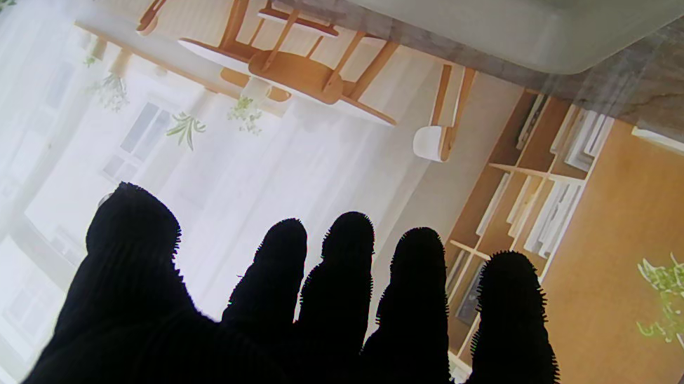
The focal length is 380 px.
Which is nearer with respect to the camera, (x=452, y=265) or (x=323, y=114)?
(x=452, y=265)

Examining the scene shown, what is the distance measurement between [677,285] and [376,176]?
350 mm

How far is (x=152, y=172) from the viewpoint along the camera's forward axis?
2.000 ft

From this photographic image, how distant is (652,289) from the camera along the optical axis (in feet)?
1.441

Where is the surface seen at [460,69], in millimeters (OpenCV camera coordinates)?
(163, -170, 540)

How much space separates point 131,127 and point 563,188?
0.666 m

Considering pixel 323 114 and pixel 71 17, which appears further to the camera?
pixel 71 17

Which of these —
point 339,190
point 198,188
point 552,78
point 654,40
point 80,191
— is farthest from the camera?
point 80,191

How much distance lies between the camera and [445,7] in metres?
0.316

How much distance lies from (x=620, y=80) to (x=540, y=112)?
124mm

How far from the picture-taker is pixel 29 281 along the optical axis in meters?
0.610

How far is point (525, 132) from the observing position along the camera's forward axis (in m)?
0.504

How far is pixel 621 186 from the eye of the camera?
46.9 centimetres

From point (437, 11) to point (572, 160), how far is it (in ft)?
0.931

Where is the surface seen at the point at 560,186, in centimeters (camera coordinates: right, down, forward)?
(26.2, -0.7, 48.0)

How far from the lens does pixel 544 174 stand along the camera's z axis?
1.597 ft

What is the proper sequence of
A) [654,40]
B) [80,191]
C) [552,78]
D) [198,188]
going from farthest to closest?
[80,191], [198,188], [552,78], [654,40]

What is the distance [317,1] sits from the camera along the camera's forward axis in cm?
53.4

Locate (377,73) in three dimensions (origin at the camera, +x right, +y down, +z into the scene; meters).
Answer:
(0.050, -0.173, 0.562)

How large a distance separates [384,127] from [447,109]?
0.087m

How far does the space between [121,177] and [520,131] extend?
2.020 ft

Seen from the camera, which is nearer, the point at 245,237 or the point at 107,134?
the point at 245,237

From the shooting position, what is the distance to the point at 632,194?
18.33 inches
